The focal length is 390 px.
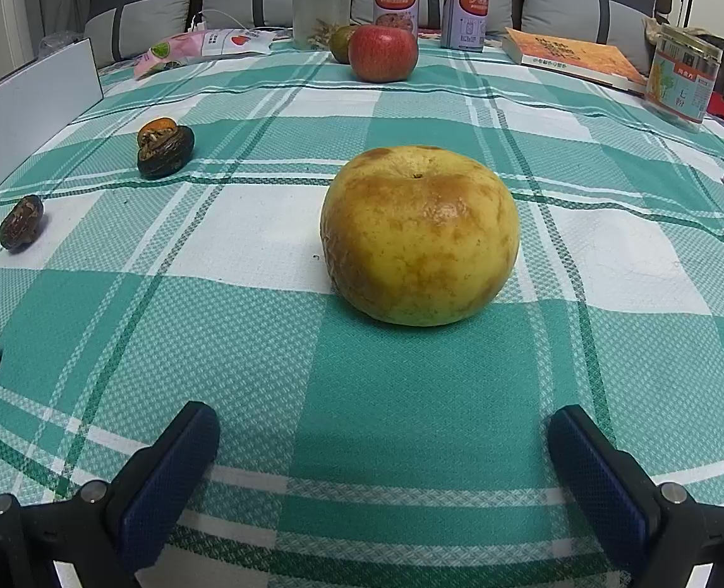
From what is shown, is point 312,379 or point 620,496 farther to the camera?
point 312,379

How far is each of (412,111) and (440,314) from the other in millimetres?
215

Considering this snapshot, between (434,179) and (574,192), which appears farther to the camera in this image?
(574,192)

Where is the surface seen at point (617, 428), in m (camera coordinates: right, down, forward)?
(0.082, 0.044, 0.101)

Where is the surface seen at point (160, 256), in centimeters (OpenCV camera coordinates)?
(-9.4, -1.7, 16.2)

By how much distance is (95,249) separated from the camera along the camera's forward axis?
0.561 feet

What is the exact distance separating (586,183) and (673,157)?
15.4 cm

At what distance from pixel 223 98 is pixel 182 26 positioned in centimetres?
127.8

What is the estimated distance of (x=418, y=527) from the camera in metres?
0.086

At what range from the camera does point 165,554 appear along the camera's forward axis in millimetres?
79

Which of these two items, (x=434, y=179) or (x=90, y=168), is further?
(x=90, y=168)

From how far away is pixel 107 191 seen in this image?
21.3 centimetres

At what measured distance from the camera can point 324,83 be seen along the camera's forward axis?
335 millimetres

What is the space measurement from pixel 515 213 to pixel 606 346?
2.52 inches

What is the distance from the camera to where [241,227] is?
17.5cm

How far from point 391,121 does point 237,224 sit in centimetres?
14.5

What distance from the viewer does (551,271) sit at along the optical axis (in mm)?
150

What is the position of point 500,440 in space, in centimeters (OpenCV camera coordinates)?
(4.0, 4.3, 10.3)

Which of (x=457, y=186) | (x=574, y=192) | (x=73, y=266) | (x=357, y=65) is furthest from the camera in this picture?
(x=357, y=65)

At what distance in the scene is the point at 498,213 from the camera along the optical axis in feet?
0.339

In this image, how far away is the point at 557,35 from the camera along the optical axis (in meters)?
0.971

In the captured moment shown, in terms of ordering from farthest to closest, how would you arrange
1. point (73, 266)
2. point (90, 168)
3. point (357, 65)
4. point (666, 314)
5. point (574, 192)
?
1. point (357, 65)
2. point (90, 168)
3. point (574, 192)
4. point (73, 266)
5. point (666, 314)

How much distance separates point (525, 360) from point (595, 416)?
3.1 centimetres
